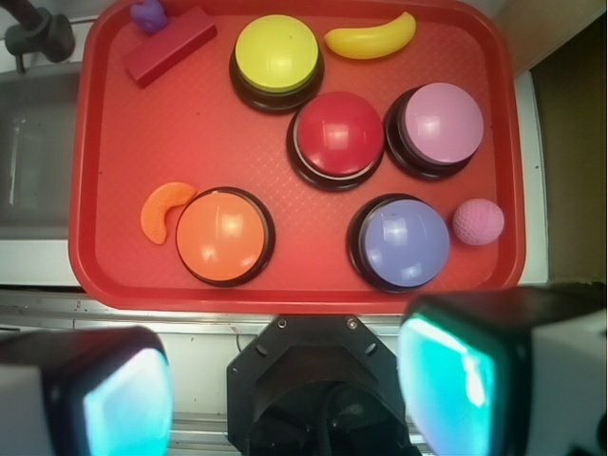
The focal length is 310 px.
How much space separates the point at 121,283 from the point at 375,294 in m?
0.22

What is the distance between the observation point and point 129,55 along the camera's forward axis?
0.915 feet

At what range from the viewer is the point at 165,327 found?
0.27m

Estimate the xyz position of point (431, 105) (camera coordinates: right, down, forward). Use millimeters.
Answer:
(122, -108, 260)

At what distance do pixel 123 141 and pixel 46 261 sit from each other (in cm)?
13.3

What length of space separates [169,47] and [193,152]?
102 mm

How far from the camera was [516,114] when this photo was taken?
28.2 centimetres

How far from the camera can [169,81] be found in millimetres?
286

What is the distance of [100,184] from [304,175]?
0.18m

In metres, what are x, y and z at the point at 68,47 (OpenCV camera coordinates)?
(-0.216, -0.182, 0.283)

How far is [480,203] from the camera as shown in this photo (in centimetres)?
26.3

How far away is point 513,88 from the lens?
285 mm

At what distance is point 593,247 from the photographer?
0.839 feet

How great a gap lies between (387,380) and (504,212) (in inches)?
7.38

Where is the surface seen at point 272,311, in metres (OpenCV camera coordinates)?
(-0.014, 0.065, 0.261)

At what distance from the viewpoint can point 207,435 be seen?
271 millimetres

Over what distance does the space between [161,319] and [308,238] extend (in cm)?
14.8

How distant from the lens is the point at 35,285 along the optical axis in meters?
0.28
